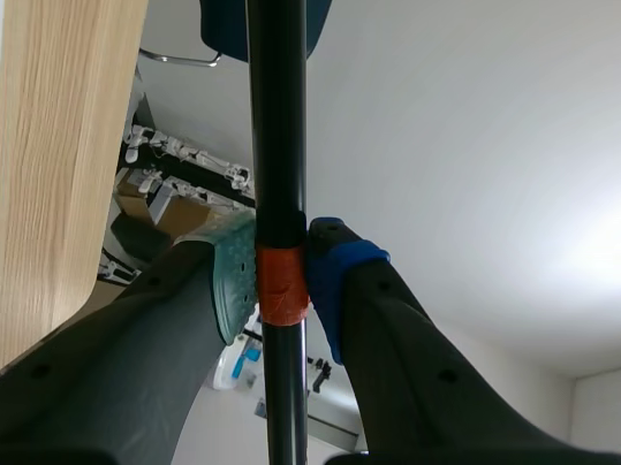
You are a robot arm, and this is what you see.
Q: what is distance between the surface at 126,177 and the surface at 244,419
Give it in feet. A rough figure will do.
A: 5
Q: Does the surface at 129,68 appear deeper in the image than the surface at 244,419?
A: No.
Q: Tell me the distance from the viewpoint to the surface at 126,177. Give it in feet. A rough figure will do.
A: 7
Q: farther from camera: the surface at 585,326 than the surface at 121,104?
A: Yes.
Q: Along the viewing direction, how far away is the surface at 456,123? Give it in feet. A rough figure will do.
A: 4
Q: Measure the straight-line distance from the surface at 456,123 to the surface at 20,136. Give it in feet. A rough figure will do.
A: 4
